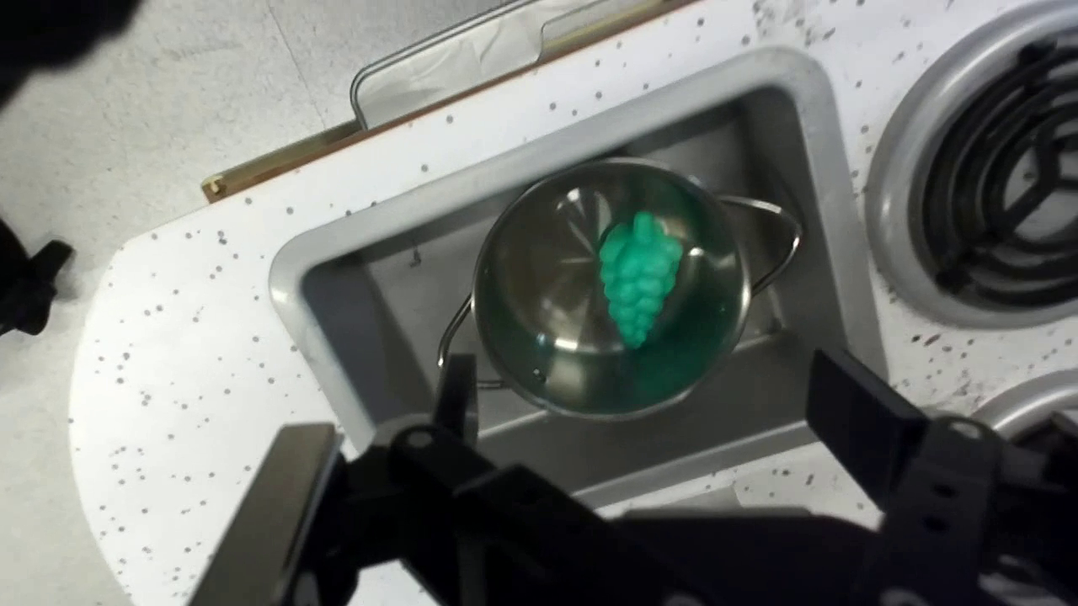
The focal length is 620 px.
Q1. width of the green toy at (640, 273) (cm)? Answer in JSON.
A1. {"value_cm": 3.6}

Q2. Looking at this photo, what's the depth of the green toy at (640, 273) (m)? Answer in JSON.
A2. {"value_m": 0.287}

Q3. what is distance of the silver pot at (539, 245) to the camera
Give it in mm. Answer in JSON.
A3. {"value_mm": 300}

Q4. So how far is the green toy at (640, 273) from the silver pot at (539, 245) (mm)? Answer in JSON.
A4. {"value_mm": 51}

